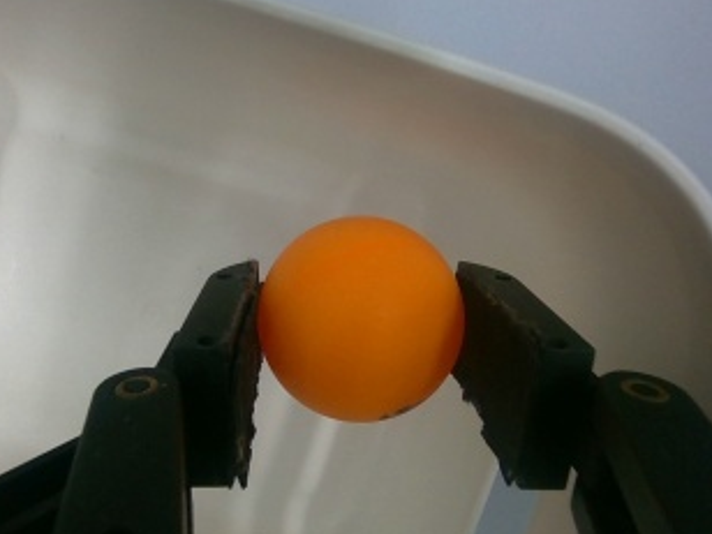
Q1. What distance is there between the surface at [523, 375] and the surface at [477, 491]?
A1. approx. 18.1 centimetres

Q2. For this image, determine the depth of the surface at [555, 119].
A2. approx. 21.2 centimetres

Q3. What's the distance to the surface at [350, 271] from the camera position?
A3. approx. 7.6 centimetres

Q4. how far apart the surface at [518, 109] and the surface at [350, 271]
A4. approx. 16.4 centimetres

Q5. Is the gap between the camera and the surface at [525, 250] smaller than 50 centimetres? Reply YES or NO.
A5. YES

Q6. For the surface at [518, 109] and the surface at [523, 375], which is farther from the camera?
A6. the surface at [518, 109]

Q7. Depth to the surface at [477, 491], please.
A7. approx. 23.0 centimetres

